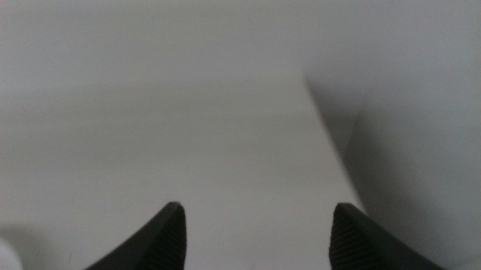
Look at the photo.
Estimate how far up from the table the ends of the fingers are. The tips are 28.5cm up.
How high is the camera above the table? It's 39.1cm up.
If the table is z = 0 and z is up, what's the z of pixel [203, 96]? Its height is 0.0cm.
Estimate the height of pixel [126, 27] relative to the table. It's 12.1cm up.
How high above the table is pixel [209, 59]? It's 5.0cm up.
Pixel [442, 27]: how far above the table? Its height is 14.8cm.
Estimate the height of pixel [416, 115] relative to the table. Its height is 0.0cm.
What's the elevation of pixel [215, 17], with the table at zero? Its height is 12.8cm.
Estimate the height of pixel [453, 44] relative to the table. Its height is 13.7cm.
